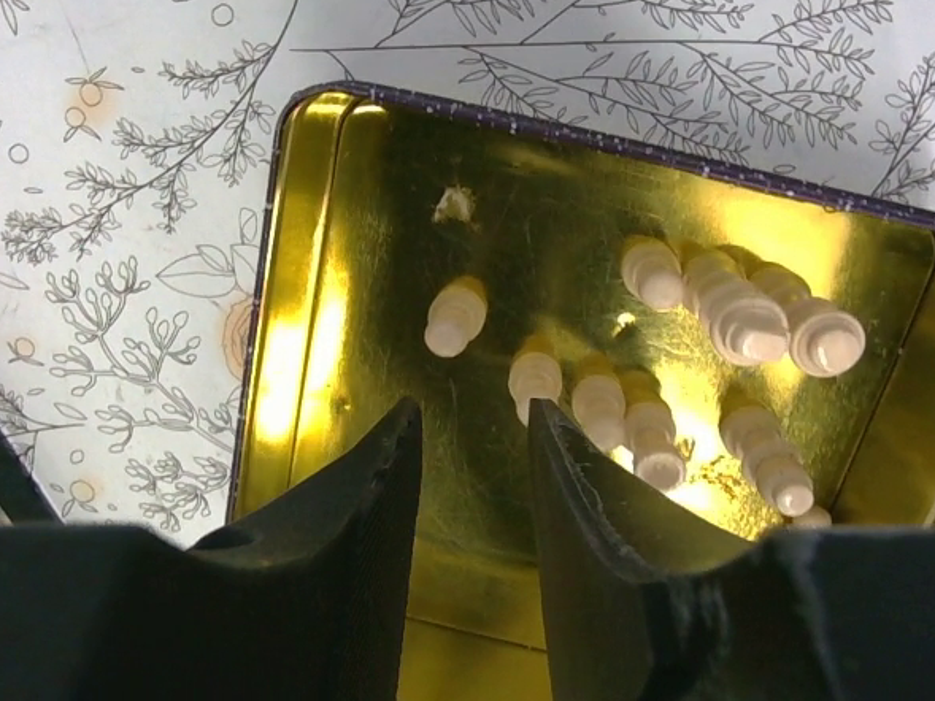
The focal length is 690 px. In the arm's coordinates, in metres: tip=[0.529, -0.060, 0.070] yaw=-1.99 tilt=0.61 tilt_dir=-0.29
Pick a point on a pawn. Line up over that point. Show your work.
Pawn: at (456, 316)
Spot straight below the gripper: (496, 336)
Error right in the picture ≈ -0.009 m
Error up in the picture ≈ 0.011 m
Picture right, in the arm's axes = (cos(yaw), sin(yaw)) = (cos(-1.99), sin(-1.99)) = (-0.407, -0.913)
Picture up, in the arm's axes = (-sin(yaw), cos(yaw)) = (0.913, -0.407)
Move = error right × picture right + error up × picture up = -0.009 × (-0.407, -0.913) + 0.011 × (0.913, -0.407) = (0.014, 0.004) m
Target = tip + move = (0.529, -0.060) + (0.014, 0.004) = (0.543, -0.056) m
Length of the move = √(0.014² + 0.004²) = 0.015 m
Lined up already (within 0.02 m)? 0.015 < 0.02, so yes
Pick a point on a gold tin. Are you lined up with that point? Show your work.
Gold tin: at (432, 189)
Spot straight below the gripper: (496, 336)
Error right in the picture ≈ -0.018 m
Error up in the picture ≈ 0.043 m
Picture right, in the arm's axes = (cos(yaw), sin(yaw)) = (cos(-1.99), sin(-1.99)) = (-0.407, -0.913)
Picture up, in the arm's axes = (-sin(yaw), cos(yaw)) = (0.913, -0.407)
Move = error right × picture right + error up × picture up = -0.018 × (-0.407, -0.913) + 0.043 × (0.913, -0.407) = (0.047, -0.001) m
Target = tip + move = (0.529, -0.060) + (0.047, -0.001) = (0.576, -0.061) m
Length of the move = √(0.047² + (-0.001)²) = 0.047 m
Lined up (within 0.02 m)? 0.047 ≥ 0.02, so no
